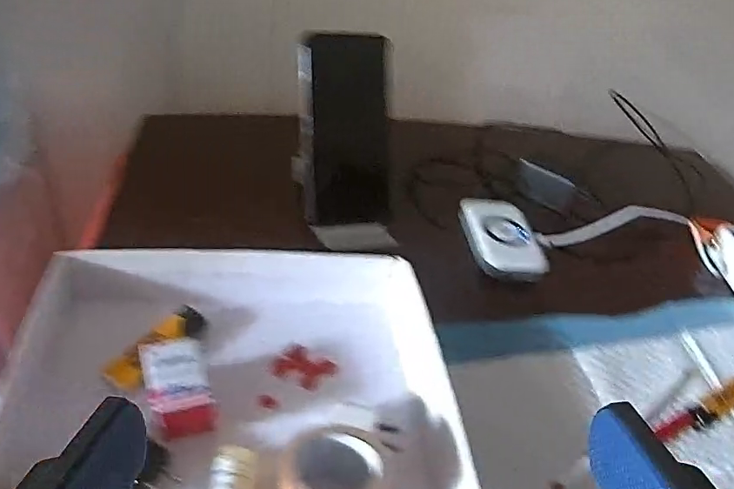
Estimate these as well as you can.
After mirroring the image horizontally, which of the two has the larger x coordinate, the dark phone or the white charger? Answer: the dark phone
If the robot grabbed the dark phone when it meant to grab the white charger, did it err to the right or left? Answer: left
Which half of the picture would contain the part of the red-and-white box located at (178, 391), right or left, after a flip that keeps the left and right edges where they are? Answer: left
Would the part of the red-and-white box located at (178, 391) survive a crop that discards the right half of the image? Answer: yes
